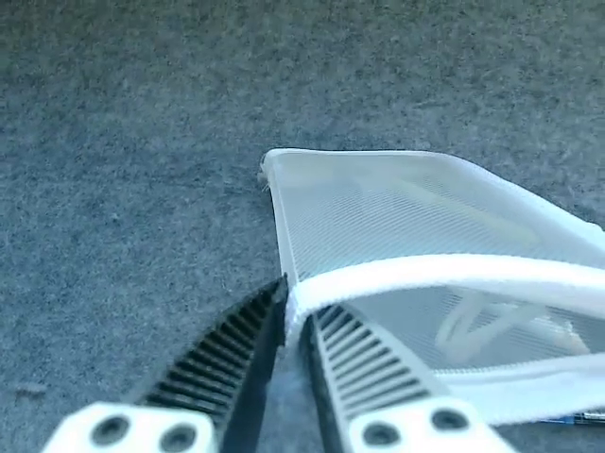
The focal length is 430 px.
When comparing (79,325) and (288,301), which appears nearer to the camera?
(288,301)

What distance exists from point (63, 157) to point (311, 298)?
0.30 metres

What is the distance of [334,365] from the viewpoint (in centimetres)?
9.5

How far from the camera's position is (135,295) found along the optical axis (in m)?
0.30

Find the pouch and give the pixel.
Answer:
[397,209]

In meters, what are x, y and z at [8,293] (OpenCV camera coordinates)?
(-0.219, 0.049, 0.318)

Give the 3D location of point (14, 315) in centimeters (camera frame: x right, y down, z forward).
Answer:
(-21.2, 6.5, 31.4)

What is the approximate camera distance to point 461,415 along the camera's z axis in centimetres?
7.5

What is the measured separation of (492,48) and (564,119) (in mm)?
73

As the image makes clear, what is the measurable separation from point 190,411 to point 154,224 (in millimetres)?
252

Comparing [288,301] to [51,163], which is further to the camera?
[51,163]

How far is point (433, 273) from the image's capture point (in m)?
0.10

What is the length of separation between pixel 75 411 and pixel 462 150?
32.1 centimetres

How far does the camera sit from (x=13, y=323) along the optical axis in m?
0.31

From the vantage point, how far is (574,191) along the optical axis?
0.28 m

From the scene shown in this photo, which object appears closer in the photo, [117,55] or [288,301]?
[288,301]

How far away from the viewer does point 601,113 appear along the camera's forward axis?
0.29 meters

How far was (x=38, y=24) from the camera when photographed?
0.37 metres
